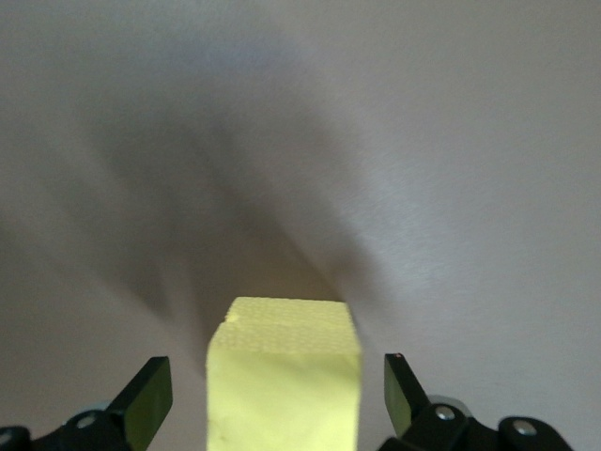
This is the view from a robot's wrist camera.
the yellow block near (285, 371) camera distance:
134 mm
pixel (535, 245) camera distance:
185 mm
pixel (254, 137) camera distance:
179 mm
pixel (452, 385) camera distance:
197 mm
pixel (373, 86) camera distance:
174 mm
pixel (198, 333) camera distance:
194 mm
